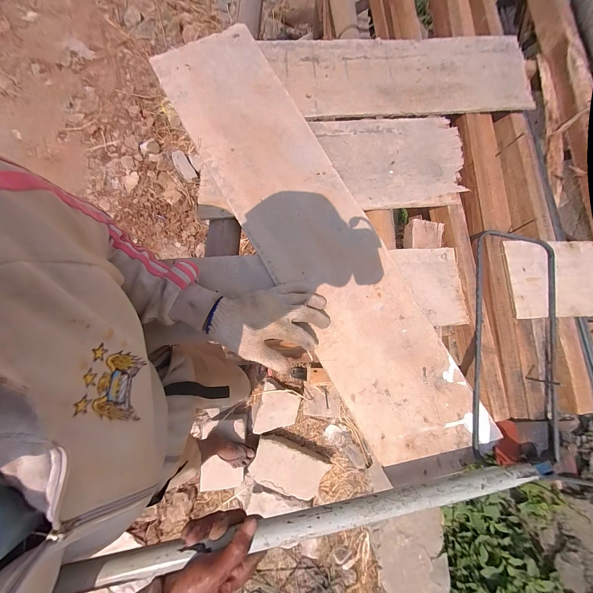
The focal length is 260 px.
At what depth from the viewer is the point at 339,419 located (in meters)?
1.38

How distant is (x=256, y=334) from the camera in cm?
37.0

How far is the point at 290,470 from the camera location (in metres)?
1.25

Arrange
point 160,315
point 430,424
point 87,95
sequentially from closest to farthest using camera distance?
point 160,315 < point 430,424 < point 87,95

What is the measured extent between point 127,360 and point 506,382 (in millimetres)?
570

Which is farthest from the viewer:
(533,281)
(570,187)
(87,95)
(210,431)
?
(87,95)

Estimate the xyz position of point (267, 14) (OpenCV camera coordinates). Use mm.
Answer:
(-177, -1706, 1562)

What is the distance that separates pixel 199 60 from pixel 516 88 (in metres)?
0.68

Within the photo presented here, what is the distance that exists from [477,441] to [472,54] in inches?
31.39

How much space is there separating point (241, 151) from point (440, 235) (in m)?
0.42

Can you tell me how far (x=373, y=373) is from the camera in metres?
0.43

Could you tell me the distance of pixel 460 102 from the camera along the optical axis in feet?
1.82

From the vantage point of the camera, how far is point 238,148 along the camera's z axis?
0.49 meters

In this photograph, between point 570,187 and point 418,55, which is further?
point 570,187

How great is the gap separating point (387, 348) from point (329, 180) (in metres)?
0.33

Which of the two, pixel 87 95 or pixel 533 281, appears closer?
pixel 533 281

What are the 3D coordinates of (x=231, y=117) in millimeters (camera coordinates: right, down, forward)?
(-126, -348, 502)

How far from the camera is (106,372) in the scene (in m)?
0.22

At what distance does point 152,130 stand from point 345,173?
1727 millimetres

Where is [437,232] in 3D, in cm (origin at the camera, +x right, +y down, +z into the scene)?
(28.1, -12.7, 51.5)

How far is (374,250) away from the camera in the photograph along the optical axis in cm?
46.3

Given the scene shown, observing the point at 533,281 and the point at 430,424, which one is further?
the point at 533,281

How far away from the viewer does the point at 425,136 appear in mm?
526
